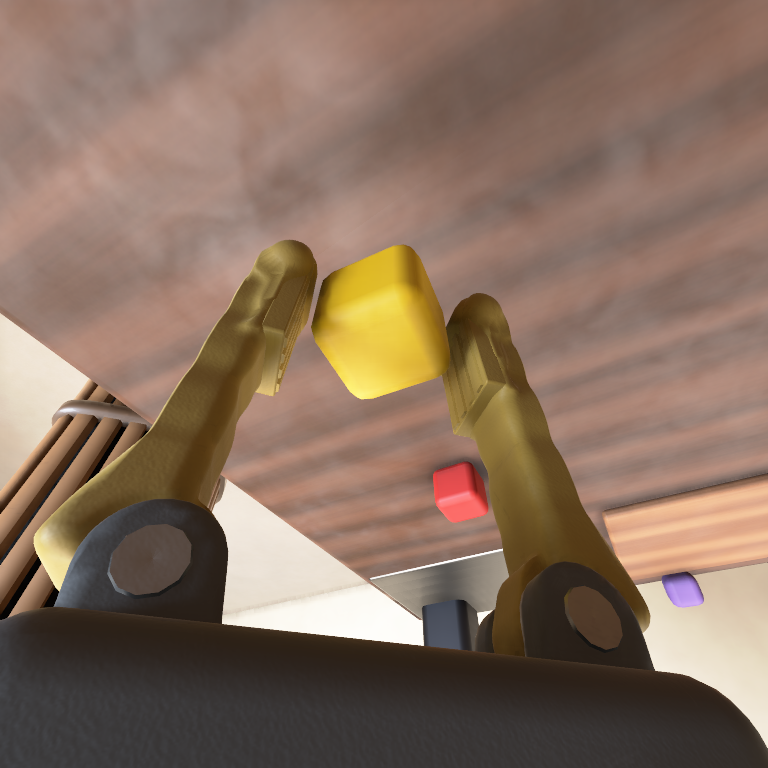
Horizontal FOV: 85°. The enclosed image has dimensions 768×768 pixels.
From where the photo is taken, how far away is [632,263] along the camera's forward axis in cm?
21.4

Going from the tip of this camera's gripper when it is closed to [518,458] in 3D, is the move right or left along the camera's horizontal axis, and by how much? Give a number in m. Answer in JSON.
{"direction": "right", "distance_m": 0.031}

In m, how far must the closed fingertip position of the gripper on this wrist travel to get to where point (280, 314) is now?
0.043

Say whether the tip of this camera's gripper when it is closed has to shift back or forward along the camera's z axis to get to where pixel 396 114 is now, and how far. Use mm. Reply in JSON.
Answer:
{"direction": "forward", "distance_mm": 37}

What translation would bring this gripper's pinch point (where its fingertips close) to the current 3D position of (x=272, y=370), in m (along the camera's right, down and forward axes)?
(-0.026, 0.020, -0.032)

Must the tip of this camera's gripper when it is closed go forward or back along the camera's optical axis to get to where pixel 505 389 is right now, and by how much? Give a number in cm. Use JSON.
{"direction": "back", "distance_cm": 2.9}

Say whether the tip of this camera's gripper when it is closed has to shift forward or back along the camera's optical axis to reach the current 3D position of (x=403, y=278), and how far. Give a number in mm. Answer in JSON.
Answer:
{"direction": "back", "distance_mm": 31}

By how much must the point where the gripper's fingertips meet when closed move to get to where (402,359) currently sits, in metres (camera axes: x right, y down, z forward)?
(0.006, 0.017, -0.023)

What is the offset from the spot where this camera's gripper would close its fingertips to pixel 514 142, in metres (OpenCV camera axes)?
(0.057, -0.079, 0.044)

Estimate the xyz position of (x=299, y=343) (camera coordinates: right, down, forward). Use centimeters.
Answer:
(-5.1, -2.4, 25.1)

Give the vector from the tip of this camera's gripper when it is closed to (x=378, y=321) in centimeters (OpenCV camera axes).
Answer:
(0.0, 0.8, -3.1)

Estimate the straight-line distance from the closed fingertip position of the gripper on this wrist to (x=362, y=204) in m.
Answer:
0.087

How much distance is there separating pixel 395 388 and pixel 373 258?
0.122 feet

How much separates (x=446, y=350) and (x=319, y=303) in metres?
0.037

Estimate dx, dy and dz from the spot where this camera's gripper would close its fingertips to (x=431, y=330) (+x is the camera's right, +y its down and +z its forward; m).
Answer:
(0.013, 0.010, -0.026)

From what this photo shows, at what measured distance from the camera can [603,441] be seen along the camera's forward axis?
0.310 meters

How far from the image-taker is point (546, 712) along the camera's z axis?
0.042 metres

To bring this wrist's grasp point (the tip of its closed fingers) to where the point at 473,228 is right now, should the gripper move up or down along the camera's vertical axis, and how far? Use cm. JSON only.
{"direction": "up", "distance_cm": 5.2}

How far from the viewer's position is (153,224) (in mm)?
203

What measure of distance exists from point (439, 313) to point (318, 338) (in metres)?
0.037
